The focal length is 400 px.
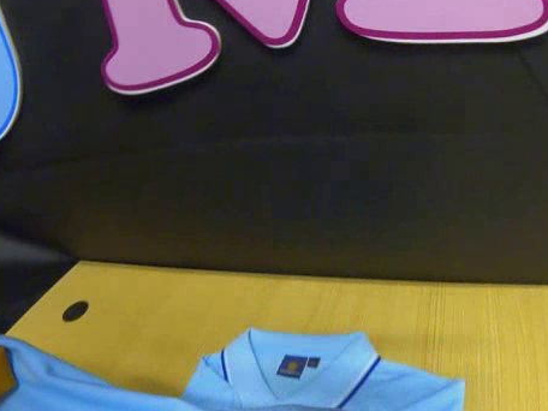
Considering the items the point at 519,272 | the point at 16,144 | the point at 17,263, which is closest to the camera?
the point at 519,272

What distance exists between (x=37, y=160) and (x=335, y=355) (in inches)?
18.32

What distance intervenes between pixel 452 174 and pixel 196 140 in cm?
23.9

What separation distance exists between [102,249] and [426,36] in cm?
59.2

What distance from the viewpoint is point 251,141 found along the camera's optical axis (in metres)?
0.349

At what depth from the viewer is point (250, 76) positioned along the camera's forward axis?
0.298 meters

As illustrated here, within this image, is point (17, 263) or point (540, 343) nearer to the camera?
point (540, 343)

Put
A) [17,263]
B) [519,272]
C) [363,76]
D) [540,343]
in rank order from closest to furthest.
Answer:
[363,76], [540,343], [519,272], [17,263]

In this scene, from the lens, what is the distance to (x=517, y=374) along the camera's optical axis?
285 mm

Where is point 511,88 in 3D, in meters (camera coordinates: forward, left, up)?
(0.241, -0.175, 0.109)

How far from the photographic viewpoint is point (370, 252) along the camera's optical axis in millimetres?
429

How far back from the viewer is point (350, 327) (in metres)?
0.415

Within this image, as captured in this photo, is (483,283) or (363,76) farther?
(483,283)

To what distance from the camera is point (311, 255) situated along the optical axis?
46.2 cm

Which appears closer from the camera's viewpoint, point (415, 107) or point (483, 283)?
point (415, 107)

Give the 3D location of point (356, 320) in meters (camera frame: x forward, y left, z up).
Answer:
(0.423, -0.095, -0.151)

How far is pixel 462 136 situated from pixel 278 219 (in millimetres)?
220

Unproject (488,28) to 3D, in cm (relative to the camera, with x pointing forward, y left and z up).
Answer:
(21.6, -14.4, 15.0)

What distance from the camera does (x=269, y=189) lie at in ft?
1.286

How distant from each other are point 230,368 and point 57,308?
41.5 centimetres

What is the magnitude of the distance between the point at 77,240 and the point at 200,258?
0.250m

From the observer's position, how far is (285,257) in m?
0.482

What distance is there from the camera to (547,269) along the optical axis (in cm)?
35.5
